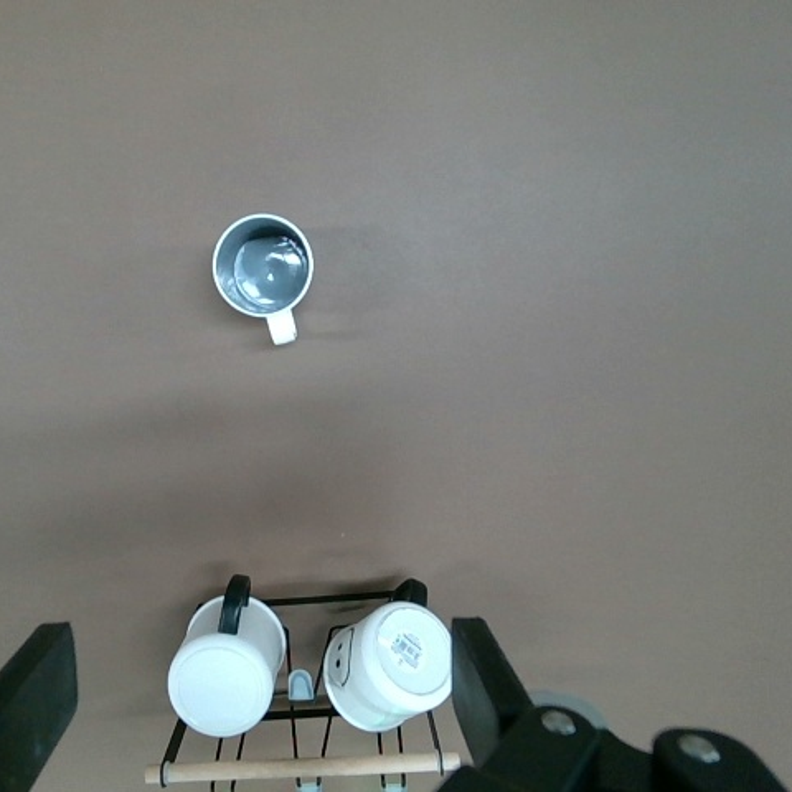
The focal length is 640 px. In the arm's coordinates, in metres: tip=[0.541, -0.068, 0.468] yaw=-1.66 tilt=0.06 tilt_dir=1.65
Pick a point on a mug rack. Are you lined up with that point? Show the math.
Mug rack: at (304, 693)
Spot straight below the gripper: (317, 399)
Offset right in the picture: about -0.010 m
Offset up in the picture: about -0.232 m
Picture right, in the arm's axes = (cos(yaw), sin(yaw)) = (cos(-1.66), sin(-1.66)) = (-0.089, -0.996)
Picture up, in the arm's axes = (-sin(yaw), cos(yaw)) = (0.996, -0.089)
Move = offset right * picture right + offset up * picture up = -0.010 * (-0.089, -0.996) + (-0.232) * (0.996, -0.089) = (-0.230, 0.031) m
Goal = tip + move = (0.541, -0.068) + (-0.230, 0.031) = (0.311, -0.037) m
Length of the move = sqrt((-0.230)^2 + 0.031^2) = 0.232 m
Lined up (within 0.02 m)? 0.232 >= 0.02, so no
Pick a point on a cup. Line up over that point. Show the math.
Cup: at (226, 664)
Spot straight below the gripper: (317, 399)
Offset right in the picture: about -0.072 m
Offset up in the picture: about -0.200 m
Picture right, in the arm's axes = (cos(yaw), sin(yaw)) = (cos(-1.66), sin(-1.66)) = (-0.089, -0.996)
Picture up, in the arm's axes = (-sin(yaw), cos(yaw)) = (0.996, -0.089)
Move = offset right * picture right + offset up * picture up = -0.072 * (-0.089, -0.996) + (-0.200) * (0.996, -0.089) = (-0.193, 0.090) m
Goal = tip + move = (0.541, -0.068) + (-0.193, 0.090) = (0.348, 0.022) m
Length of the move = sqrt((-0.193)^2 + 0.090^2) = 0.213 m
Lined up already (within 0.02 m)? 0.213 >= 0.02, so no
